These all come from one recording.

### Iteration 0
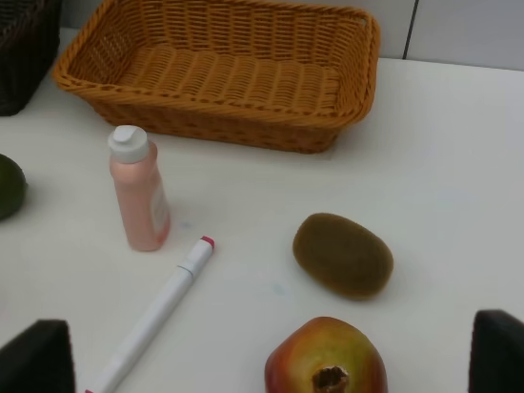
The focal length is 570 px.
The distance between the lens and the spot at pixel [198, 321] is 0.428 metres.
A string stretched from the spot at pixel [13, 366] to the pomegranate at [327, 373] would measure 0.250 metres.
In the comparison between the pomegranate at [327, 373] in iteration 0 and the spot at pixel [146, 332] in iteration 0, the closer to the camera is the pomegranate at [327, 373] in iteration 0.

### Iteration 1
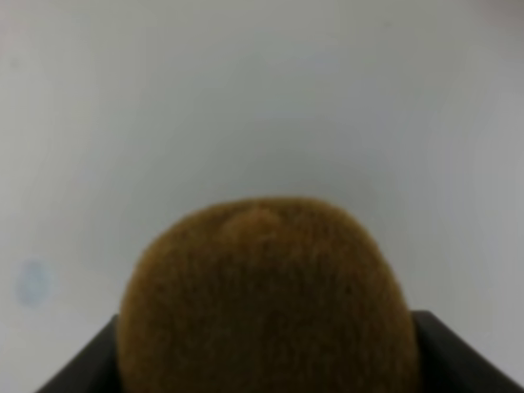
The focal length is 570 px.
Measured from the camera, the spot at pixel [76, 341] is 0.162 metres away.

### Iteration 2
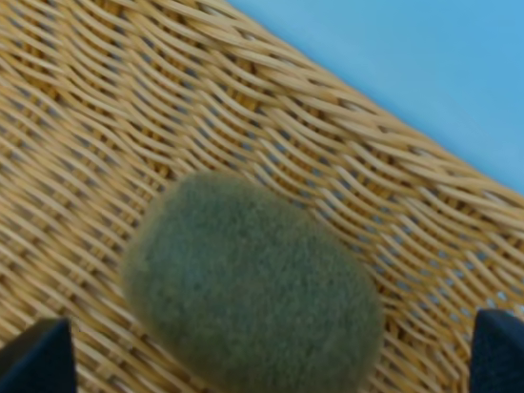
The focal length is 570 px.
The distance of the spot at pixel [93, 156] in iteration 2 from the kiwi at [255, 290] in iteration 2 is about 0.082 metres.

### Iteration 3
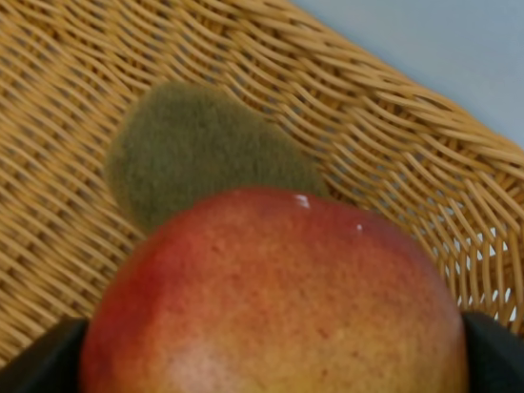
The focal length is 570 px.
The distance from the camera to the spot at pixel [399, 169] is 0.208 metres.
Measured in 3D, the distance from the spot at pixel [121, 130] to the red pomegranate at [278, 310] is 0.110 metres.

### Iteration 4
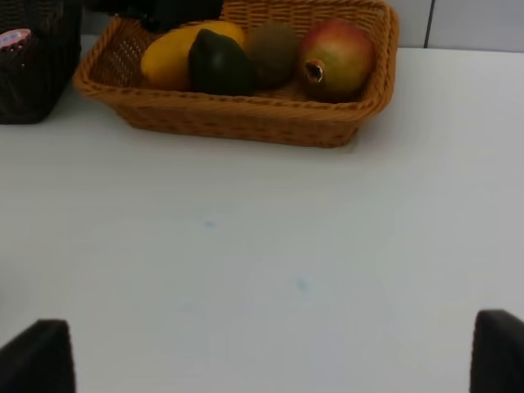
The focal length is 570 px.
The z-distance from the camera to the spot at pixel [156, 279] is 0.464 metres.

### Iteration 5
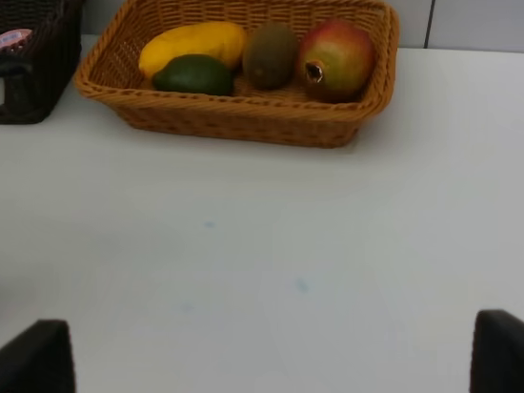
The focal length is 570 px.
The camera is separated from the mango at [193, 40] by 0.608 metres.
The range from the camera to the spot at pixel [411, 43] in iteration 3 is 0.198 metres.
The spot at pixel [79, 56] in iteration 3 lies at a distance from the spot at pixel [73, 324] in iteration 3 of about 0.149 metres.
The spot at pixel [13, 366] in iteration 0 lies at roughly 0.101 metres from the camera.
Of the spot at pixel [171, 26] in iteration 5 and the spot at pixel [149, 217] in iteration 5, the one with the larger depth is the spot at pixel [171, 26] in iteration 5.
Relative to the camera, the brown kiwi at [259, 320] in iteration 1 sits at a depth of 0.088 metres.
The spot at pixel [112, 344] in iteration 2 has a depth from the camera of 0.179 metres.
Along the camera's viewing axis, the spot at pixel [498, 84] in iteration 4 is 0.608 metres out.
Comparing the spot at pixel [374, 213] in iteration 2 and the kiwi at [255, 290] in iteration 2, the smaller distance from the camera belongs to the kiwi at [255, 290] in iteration 2.
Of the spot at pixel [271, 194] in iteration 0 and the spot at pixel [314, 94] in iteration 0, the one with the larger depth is the spot at pixel [314, 94] in iteration 0.
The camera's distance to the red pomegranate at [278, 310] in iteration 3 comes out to 0.089 metres.
